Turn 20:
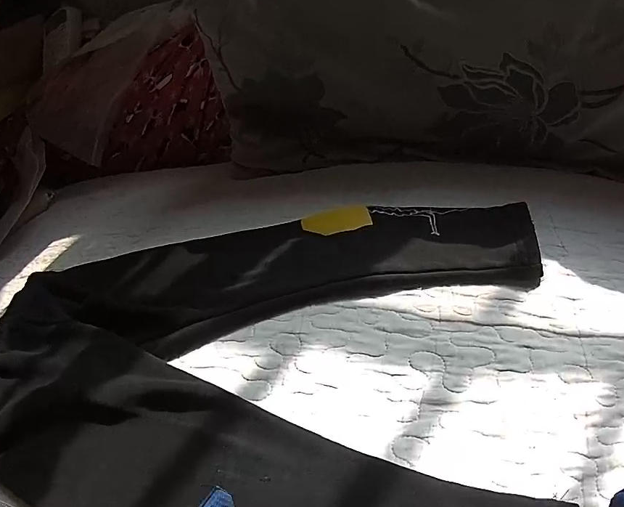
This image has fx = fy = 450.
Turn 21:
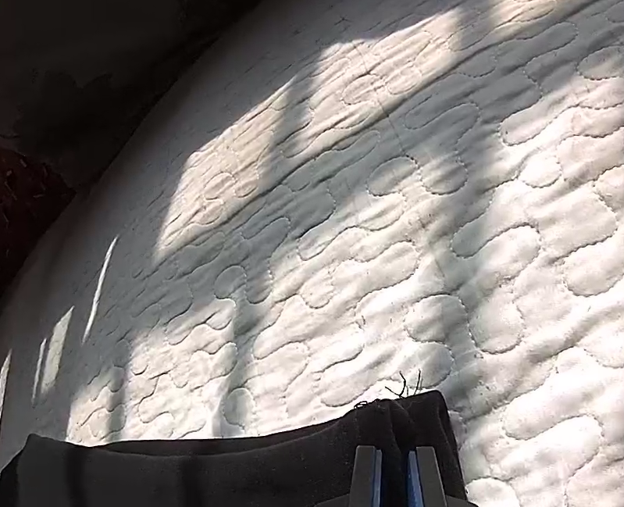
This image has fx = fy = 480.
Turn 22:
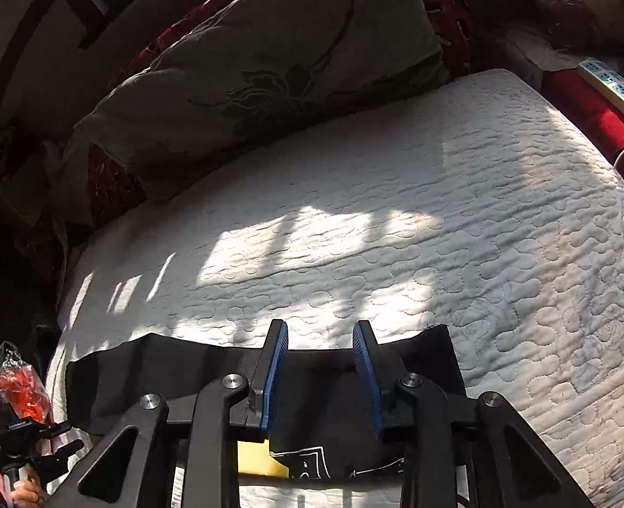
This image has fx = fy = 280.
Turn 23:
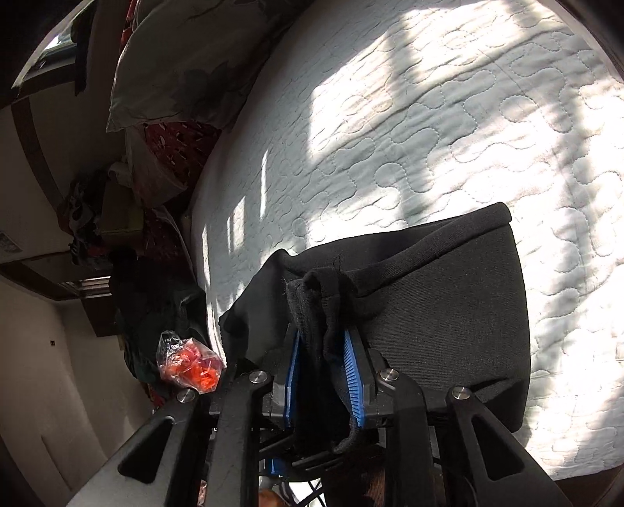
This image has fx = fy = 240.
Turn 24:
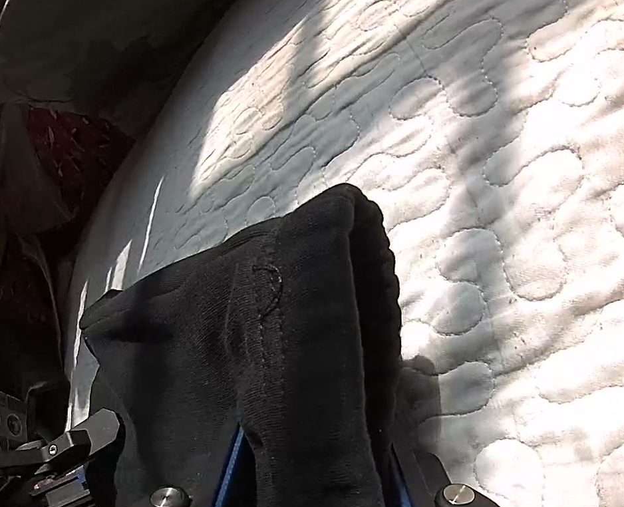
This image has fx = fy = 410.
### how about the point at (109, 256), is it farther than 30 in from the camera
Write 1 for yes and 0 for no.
0

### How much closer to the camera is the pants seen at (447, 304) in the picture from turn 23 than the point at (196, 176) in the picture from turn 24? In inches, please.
6.2

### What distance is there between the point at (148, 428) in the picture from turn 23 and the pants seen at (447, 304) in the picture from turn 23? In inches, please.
5.4

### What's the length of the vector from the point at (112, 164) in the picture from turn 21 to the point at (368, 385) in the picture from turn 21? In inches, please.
16.7

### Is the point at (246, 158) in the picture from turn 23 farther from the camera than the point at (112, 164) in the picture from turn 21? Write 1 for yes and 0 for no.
0

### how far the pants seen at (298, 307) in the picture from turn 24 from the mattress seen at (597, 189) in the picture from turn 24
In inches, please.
3.2

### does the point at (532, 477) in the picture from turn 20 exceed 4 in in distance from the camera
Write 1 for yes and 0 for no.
1

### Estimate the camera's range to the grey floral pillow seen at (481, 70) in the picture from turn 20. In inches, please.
16.3

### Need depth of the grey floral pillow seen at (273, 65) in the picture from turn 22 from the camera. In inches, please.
12.9

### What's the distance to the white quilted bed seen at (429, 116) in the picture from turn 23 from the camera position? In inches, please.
4.3

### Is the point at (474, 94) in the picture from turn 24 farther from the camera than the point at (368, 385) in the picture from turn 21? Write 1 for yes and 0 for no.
0

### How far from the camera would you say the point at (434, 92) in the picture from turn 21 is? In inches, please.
7.5

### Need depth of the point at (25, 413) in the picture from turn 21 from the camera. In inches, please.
15.9

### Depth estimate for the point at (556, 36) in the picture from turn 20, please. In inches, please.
14.5

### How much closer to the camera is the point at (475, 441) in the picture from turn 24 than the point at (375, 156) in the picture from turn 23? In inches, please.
1.9

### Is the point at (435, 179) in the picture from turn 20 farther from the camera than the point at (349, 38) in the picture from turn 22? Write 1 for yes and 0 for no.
1

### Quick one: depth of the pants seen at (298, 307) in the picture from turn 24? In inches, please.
3.6

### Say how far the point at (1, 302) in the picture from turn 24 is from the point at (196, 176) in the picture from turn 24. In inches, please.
39.6

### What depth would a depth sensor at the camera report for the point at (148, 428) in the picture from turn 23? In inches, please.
1.9

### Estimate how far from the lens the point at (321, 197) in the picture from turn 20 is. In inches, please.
18.5

